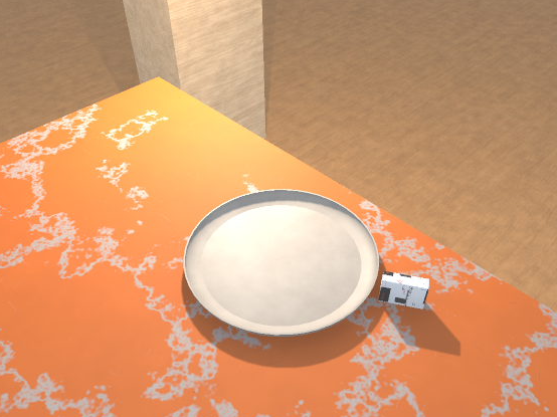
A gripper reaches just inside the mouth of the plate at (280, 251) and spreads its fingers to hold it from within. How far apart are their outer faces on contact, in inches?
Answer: 10.0
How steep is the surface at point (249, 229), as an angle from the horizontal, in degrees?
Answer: 0
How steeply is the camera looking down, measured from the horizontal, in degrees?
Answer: 43
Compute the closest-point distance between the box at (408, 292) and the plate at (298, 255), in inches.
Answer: 0.3
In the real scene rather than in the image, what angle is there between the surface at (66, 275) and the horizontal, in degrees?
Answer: 0
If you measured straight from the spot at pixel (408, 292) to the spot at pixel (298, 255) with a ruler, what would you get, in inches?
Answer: 6.1
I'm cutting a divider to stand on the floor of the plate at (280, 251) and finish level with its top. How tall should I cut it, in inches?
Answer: 0.5
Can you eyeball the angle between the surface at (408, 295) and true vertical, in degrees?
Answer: 0
